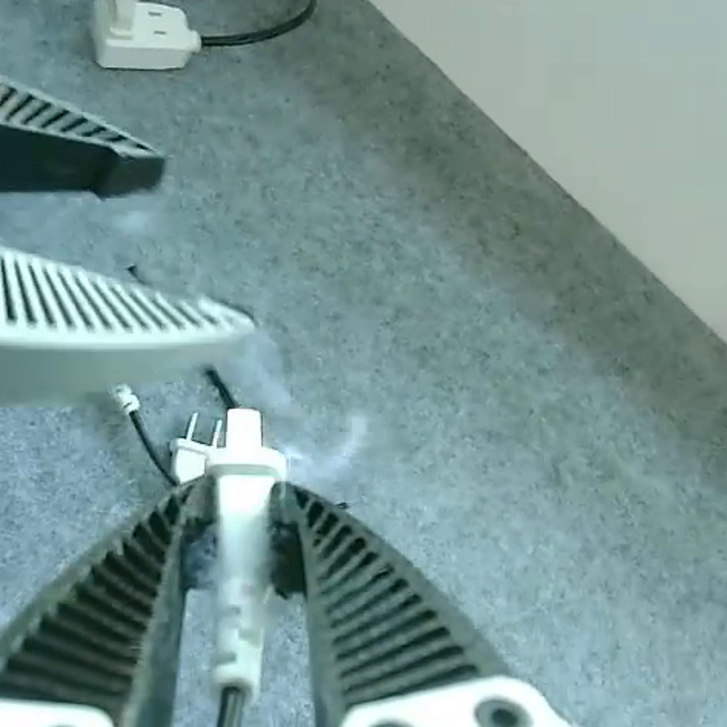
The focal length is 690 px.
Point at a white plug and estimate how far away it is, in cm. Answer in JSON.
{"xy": [149, 36], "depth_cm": 35.7}
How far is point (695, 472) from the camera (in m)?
0.463
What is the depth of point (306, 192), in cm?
39.5
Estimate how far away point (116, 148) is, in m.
0.147
